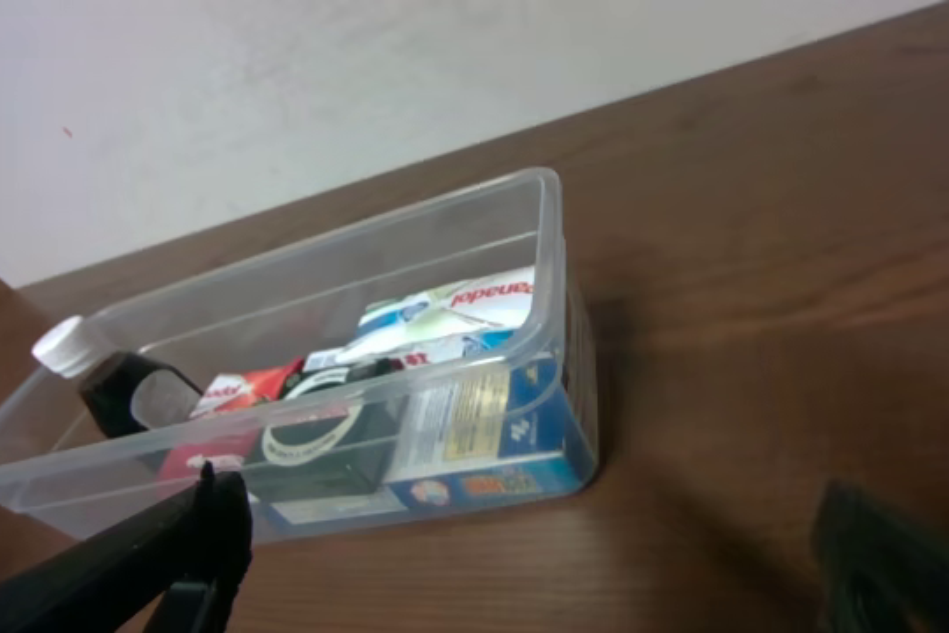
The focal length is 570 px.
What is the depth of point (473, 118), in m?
0.599
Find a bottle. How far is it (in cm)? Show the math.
Pixel: (139, 396)
Opposite edges: (92, 416), (127, 353)
Apparent span = √((127 - 92)² + (416 - 353)²) = 72 px
Actual span ≈ 4.0 cm
Distance from the camera = focal length · actual span / apparent span = 570 · 4.0 / 72 = 31.7 cm
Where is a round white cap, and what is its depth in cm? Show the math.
Pixel: (69, 349)
Opposite edges: (51, 330), (89, 367)
Apparent span = √((89 - 51)² + (367 - 330)²) = 53 px
Actual span ≈ 2.8 cm
Distance from the camera = focal length · actual span / apparent span = 570 · 2.8 / 53 = 30.1 cm
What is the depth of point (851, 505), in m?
0.086
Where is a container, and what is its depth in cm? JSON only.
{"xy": [273, 308], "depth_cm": 35.5}
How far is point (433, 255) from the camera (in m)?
0.318
